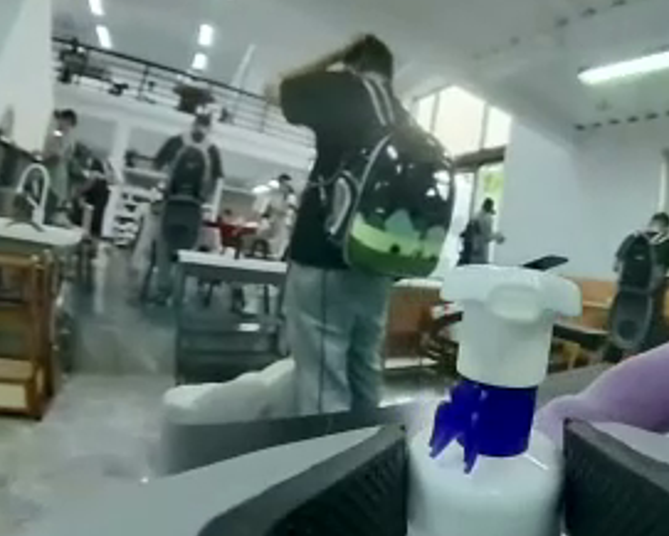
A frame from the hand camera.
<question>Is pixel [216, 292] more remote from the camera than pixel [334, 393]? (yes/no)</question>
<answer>yes</answer>
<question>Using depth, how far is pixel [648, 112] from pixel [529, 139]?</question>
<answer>187 centimeters</answer>
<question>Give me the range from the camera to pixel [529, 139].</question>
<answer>464 centimeters</answer>
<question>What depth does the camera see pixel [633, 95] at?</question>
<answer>266 centimeters</answer>
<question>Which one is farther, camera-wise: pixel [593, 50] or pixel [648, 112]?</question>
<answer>pixel [648, 112]</answer>
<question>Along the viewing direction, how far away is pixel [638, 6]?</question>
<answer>157 centimeters</answer>
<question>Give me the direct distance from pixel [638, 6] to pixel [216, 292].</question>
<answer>383 centimeters</answer>
